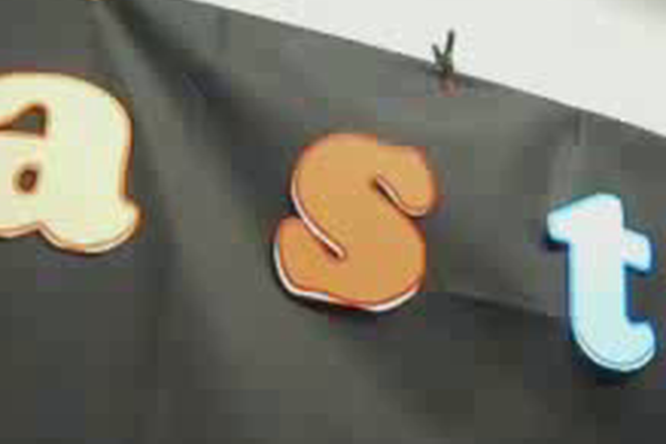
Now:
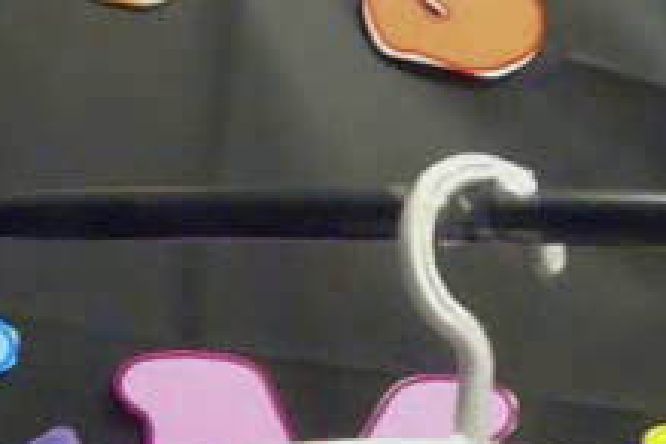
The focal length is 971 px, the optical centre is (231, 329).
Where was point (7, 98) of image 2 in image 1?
out of view
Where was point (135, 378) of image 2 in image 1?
out of view
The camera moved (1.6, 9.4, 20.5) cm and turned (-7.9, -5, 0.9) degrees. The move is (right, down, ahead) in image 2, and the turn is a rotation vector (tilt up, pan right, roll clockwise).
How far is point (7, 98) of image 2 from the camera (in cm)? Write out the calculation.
Match in image 1: out of view, so can't triangulate
Depth by eye ~ 79.7 cm
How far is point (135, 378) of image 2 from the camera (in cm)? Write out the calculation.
Match in image 1: out of view, so can't triangulate
Depth by eye ~ 77.3 cm
